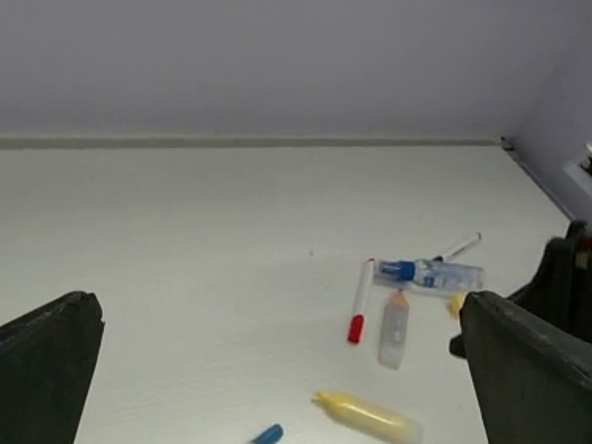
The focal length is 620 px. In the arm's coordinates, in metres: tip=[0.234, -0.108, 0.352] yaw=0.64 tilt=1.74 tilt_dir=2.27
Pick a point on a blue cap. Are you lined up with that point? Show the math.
Blue cap: pixel (270, 438)
Where the gripper would land if lowered straight down: below the picture
Gap right in the picture: about 0.080 m
Gap up in the picture: about 0.168 m
Picture right, in the arm's axes = (cos(yaw), sin(yaw)) = (cos(0.64), sin(0.64)) = (0.802, 0.597)
Picture up, in the arm's axes = (-sin(yaw), cos(yaw)) = (-0.597, 0.802)
Move = gap right * picture right + gap up * picture up = 0.080 * (0.802, 0.597) + 0.168 * (-0.597, 0.802) = (-0.036, 0.182) m
Goal = tip + move = (0.234, -0.108) + (-0.036, 0.182) = (0.198, 0.074) m
Length of the move = sqrt((-0.036)^2 + 0.182^2) = 0.186 m
Lined up (within 0.02 m)? 0.186 >= 0.02, so no
